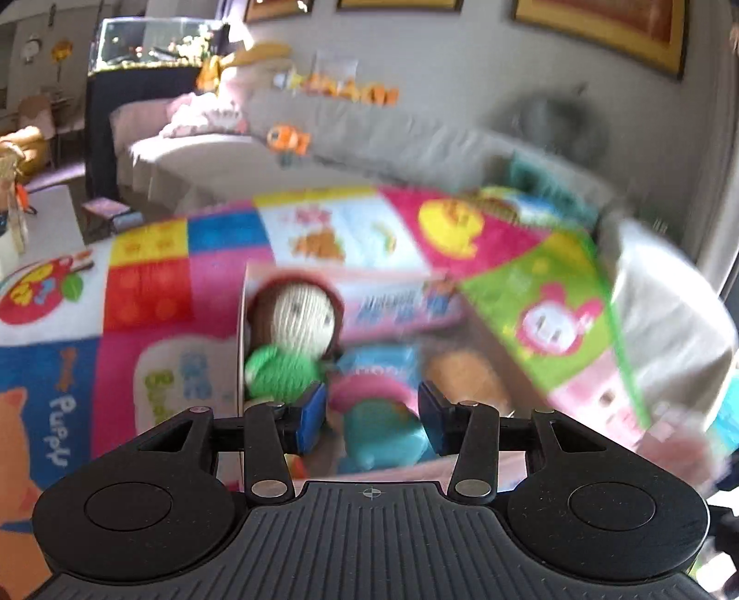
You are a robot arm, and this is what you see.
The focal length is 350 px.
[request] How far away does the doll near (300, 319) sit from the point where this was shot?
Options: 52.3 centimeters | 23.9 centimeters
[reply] 23.9 centimeters
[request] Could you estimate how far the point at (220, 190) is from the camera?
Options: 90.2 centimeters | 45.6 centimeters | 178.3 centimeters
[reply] 90.2 centimeters
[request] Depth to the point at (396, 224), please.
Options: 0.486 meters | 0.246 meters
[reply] 0.486 meters
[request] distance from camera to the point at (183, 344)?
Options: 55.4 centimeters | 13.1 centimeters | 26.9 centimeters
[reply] 26.9 centimeters
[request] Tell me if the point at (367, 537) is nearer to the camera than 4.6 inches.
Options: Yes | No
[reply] Yes
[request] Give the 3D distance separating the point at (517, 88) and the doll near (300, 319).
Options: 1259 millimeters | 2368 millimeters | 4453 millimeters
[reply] 1259 millimeters
